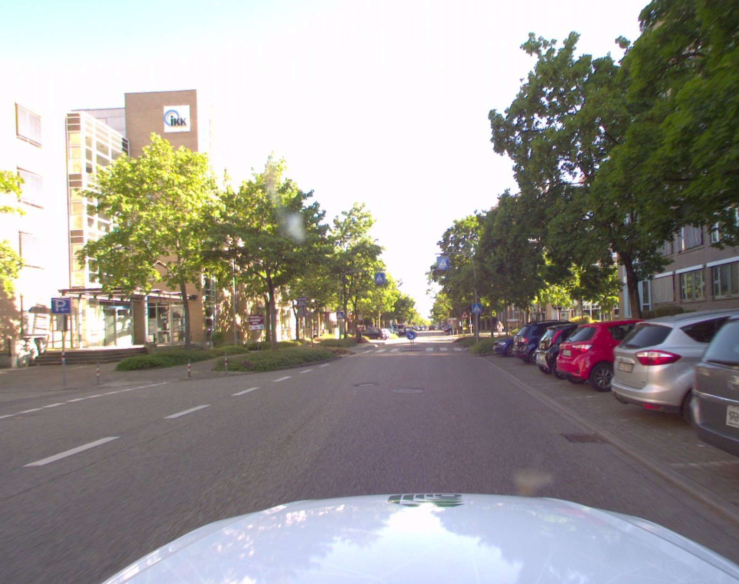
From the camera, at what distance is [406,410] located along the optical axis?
8.06 meters

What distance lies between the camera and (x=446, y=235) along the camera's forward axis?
4532cm

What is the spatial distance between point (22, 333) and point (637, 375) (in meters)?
32.5

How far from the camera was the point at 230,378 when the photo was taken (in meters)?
17.1

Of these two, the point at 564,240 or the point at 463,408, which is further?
the point at 564,240

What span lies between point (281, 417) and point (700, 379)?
20.9ft

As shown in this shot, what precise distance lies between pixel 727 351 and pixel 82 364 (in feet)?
90.0

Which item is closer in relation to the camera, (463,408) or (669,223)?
(463,408)

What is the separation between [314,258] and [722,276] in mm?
25191

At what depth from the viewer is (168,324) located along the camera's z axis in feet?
127

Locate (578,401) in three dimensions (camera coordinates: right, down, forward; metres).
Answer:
(4.02, 2.06, 8.10)

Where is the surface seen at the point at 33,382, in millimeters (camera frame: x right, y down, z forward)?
(-12941, 3554, 19004)

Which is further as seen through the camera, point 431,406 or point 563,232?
point 563,232

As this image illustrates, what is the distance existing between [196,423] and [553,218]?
1271cm

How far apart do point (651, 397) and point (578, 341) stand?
378 cm

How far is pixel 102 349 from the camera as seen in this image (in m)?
27.5

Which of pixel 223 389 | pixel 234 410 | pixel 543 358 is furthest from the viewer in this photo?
pixel 223 389

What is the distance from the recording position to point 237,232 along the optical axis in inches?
848

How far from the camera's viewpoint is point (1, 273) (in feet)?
67.1

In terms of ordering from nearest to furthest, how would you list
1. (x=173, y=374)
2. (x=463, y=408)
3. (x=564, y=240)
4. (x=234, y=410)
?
(x=463, y=408), (x=234, y=410), (x=564, y=240), (x=173, y=374)

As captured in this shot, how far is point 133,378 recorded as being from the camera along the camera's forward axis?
61.5 ft

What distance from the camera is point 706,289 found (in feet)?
92.0

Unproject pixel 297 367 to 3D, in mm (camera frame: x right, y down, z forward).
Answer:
(-3207, 3468, 21115)
